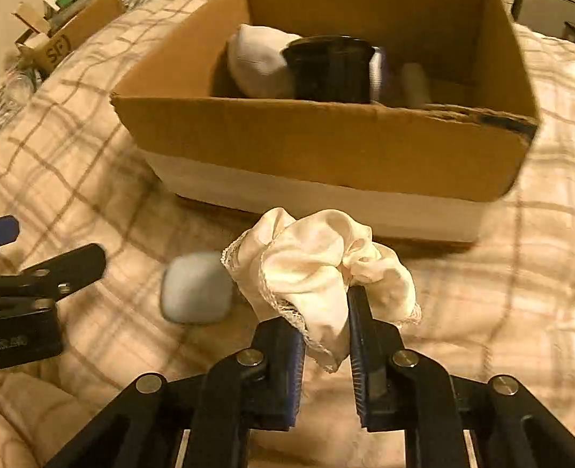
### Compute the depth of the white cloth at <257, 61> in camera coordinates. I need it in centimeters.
21.4cm

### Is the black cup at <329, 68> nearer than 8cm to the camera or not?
nope

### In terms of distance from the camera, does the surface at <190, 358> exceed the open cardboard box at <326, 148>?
yep

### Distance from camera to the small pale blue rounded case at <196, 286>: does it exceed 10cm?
yep

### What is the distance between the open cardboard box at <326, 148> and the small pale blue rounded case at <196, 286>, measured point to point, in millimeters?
125mm

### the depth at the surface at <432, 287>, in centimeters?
16.9cm

